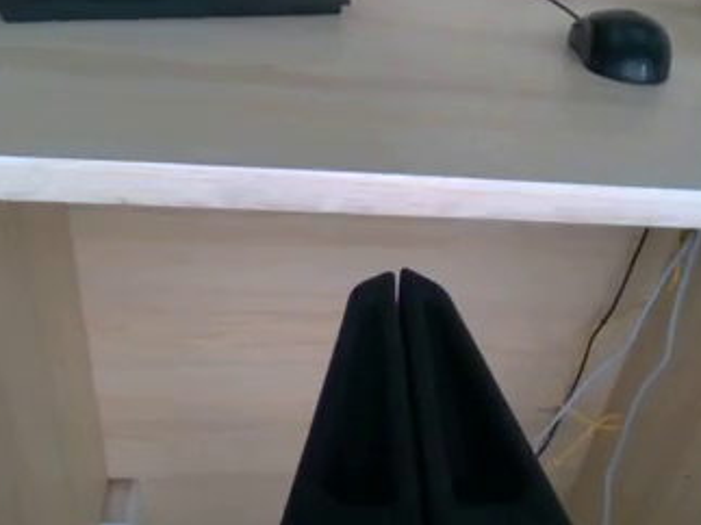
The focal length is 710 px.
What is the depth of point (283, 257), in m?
0.810
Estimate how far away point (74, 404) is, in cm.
77.5
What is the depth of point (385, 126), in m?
0.326
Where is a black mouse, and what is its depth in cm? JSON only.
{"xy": [619, 40], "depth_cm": 41.1}
